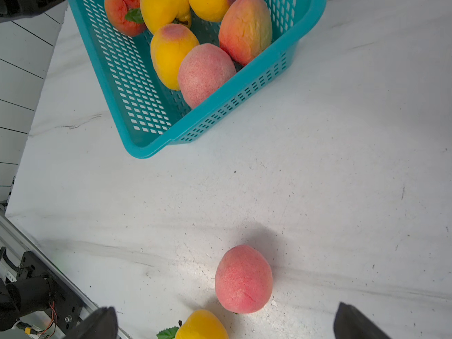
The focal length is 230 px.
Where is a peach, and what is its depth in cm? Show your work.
Pixel: (244, 275)
Edge pixels: (215, 279), (272, 279)
Span in the image = 272 − 215 = 57 px
Actual span ≈ 6.7 cm
Distance = focal length × actual span ÷ span in the image = 230 × 6.7 ÷ 57 = 27.0 cm
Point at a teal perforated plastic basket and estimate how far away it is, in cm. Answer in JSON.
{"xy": [155, 120], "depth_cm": 34.8}
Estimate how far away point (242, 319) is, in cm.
32.2
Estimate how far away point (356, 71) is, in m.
0.287
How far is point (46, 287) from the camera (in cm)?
45.3
